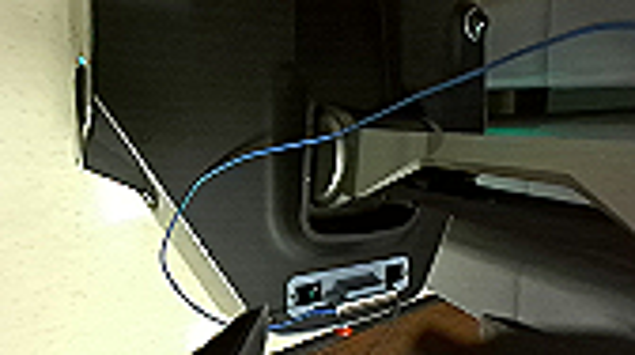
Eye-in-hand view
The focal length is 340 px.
Operator: Give me the depth of the spot at pixel (69, 228). No need to be exact. Reply in plain English.
Robot: About 61 cm.
Operator: I'm trying to figure out if the spot at pixel (379, 43) or the spot at pixel (111, 16) is closer to the camera. Which? Reply in plain English.
Robot: the spot at pixel (111, 16)
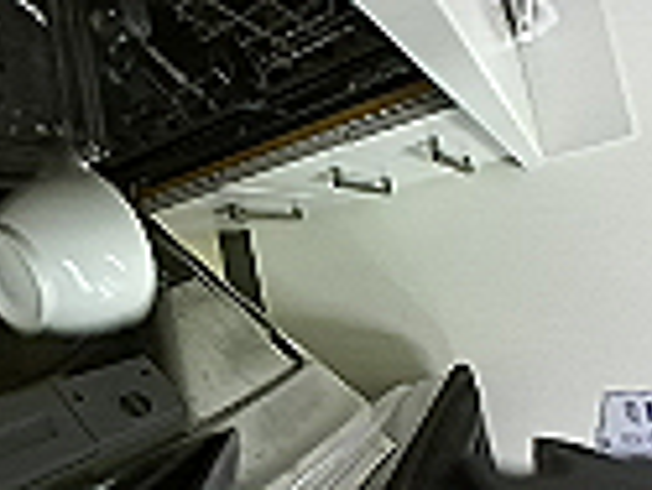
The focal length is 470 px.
Operator: Give me the depth of the lowered door at (39, 419). No need to be exact. Reply in plain English.
Robot: About 36 cm.
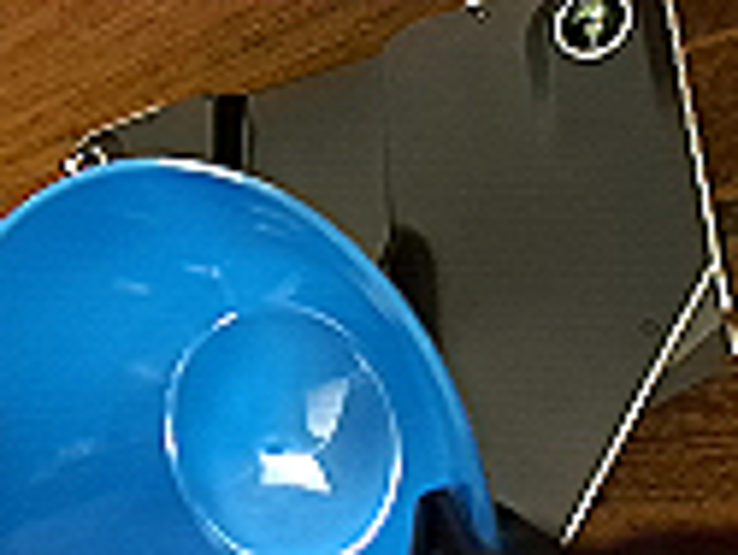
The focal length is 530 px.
Operator: Give me the depth of the spot at pixel (79, 268). No need to be exact. Reply in plain English.
Robot: About 16 cm.
